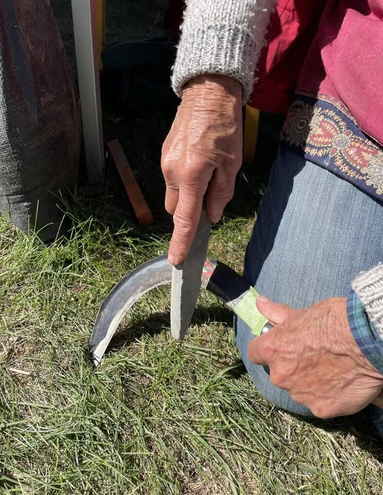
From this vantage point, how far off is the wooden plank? Around 86.8 centimeters.
